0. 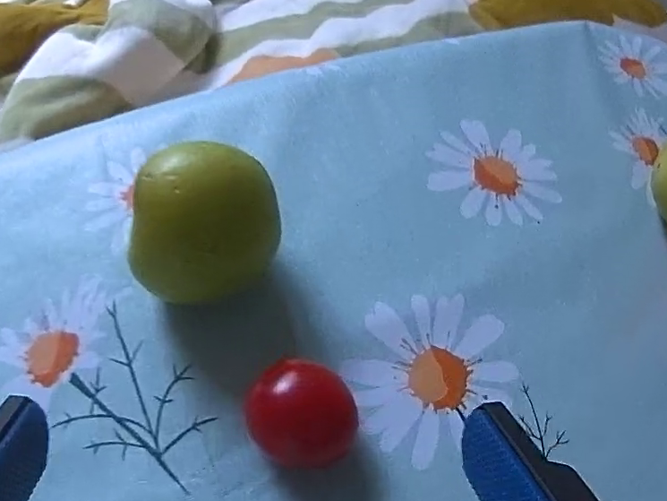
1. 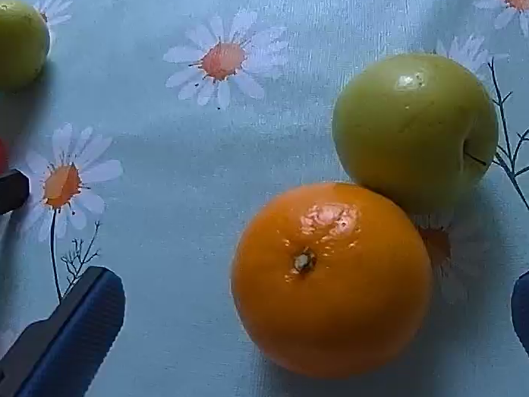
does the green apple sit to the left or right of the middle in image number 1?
Right
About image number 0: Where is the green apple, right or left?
Left
